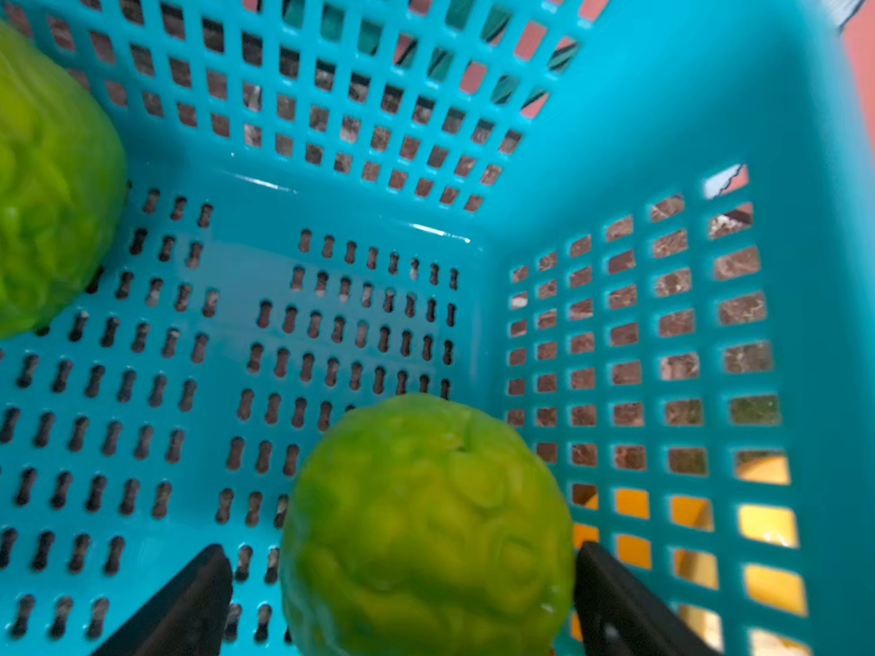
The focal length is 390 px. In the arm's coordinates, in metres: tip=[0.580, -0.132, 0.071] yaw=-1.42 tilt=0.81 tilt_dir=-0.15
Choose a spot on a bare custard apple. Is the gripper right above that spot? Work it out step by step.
Bare custard apple: pixel (424, 486)
Going straight down, the gripper lands at: (399, 563)
Gap right in the picture ≈ -0.001 m
Gap up in the picture ≈ 0.017 m
Picture right, in the arm's axes = (cos(yaw), sin(yaw)) = (cos(-1.42), sin(-1.42)) = (0.150, -0.989)
Picture up, in the arm's axes = (-sin(yaw), cos(yaw)) = (0.989, 0.150)
Move = gap right * picture right + gap up * picture up = -0.001 * (0.150, -0.989) + 0.017 * (0.989, 0.150) = (0.017, 0.004) m
Goal = tip + move = (0.580, -0.132) + (0.017, 0.004) = (0.597, -0.128) m
Distance to move = sqrt(0.017^2 + 0.004^2) = 0.017 m
Lined up (within 0.02 m)? 0.017 < 0.02, so yes
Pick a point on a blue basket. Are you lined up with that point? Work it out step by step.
Blue basket: pixel (636, 151)
Going straight down, the gripper lands at: (399, 563)
Gap right in the picture ≈ 0.062 m
Gap up in the picture ≈ 0.103 m
Picture right, in the arm's axes = (cos(yaw), sin(yaw)) = (cos(-1.42), sin(-1.42)) = (0.150, -0.989)
Picture up, in the arm's axes = (-sin(yaw), cos(yaw)) = (0.989, 0.150)
Move = gap right * picture right + gap up * picture up = 0.062 * (0.150, -0.989) + 0.103 * (0.989, 0.150) = (0.111, -0.046) m
Goal = tip + move = (0.580, -0.132) + (0.111, -0.046) = (0.691, -0.178) m
Distance to move = sqrt(0.111^2 + (-0.046)^2) = 0.120 m
Lined up (within 0.02 m)? 0.120 >= 0.02, so no
